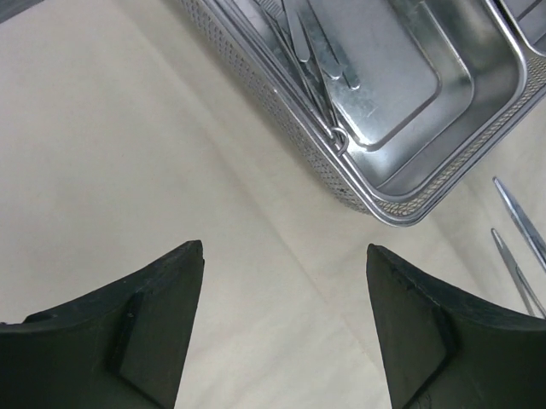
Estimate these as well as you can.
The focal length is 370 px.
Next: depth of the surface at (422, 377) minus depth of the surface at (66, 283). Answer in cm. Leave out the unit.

-16.1

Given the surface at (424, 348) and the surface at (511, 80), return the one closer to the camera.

surface at (424, 348)

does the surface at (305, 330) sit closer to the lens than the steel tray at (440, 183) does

no

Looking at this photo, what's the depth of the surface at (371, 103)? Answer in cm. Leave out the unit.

28.3

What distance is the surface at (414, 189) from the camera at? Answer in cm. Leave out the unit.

24.1

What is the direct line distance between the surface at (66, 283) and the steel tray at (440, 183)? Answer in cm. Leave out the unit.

25.3

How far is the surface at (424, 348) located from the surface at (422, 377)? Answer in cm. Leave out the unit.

0.8

